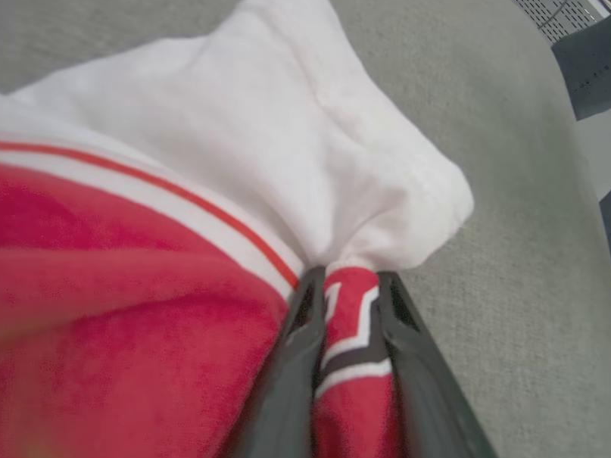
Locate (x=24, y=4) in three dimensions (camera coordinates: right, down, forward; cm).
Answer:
(-8.9, -7.2, 12.4)

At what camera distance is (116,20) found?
12.9cm

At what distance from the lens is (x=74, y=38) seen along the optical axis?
122 mm

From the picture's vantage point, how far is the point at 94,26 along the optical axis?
126mm

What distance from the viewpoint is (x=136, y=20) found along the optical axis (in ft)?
0.431

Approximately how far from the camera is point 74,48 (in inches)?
4.73

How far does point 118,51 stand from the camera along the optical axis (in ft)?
0.406

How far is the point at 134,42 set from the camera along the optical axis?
127 mm

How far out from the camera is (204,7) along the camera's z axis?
0.466 ft

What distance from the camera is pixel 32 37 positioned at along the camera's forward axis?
0.119 m
